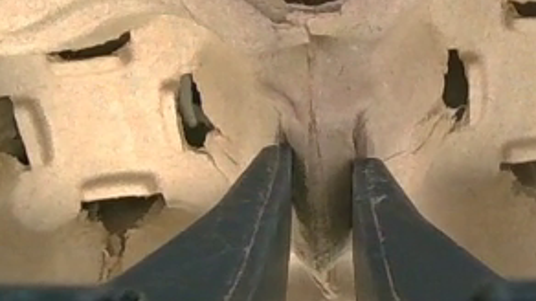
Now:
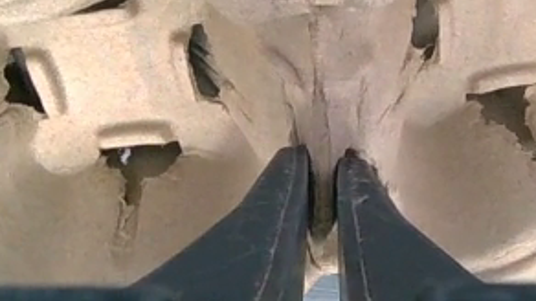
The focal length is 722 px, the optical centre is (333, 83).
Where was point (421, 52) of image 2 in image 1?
[452, 112]
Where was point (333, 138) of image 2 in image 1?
moved
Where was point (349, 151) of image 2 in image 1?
moved
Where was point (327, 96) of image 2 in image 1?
moved
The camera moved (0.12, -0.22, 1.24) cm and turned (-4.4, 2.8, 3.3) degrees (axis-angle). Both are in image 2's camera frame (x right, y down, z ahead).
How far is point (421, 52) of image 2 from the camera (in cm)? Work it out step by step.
Match in image 1: (452, 112)
Lens distortion: small
Corrected for the turn = (452, 112) rotated by (4.4, -2.8, -3.3) degrees = (416, 51)
Parallax in x = 416 − 421 = -5 px, too small to triangulate
Depth by eye ≈ 18.8 cm
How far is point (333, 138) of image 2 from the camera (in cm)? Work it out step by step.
Match in image 1: it moved, so can't triangulate
Depth by eye ≈ 14.2 cm
